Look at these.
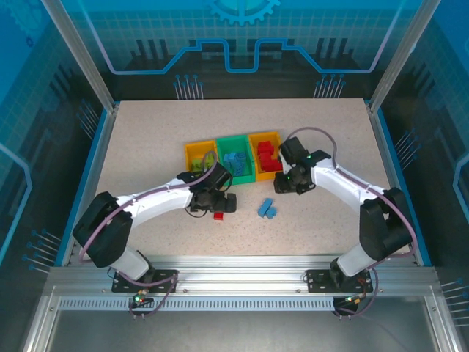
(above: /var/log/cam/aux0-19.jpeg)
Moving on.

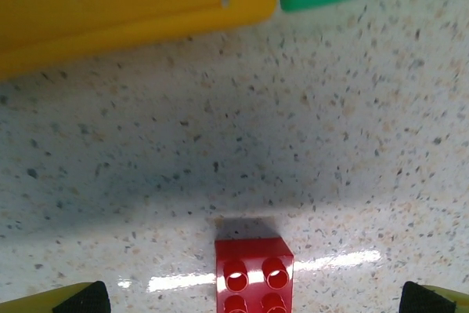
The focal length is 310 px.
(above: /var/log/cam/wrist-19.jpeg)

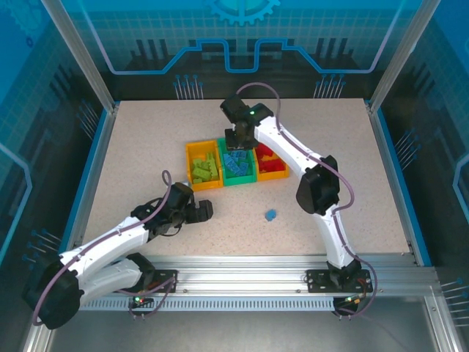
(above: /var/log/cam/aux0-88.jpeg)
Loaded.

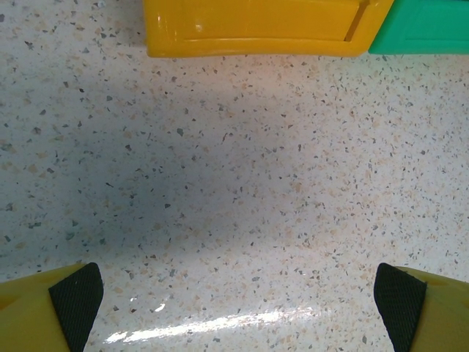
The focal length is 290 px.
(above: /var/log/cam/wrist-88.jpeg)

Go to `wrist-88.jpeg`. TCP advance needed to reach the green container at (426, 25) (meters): 0.112
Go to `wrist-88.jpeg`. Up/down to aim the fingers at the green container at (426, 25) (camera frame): up
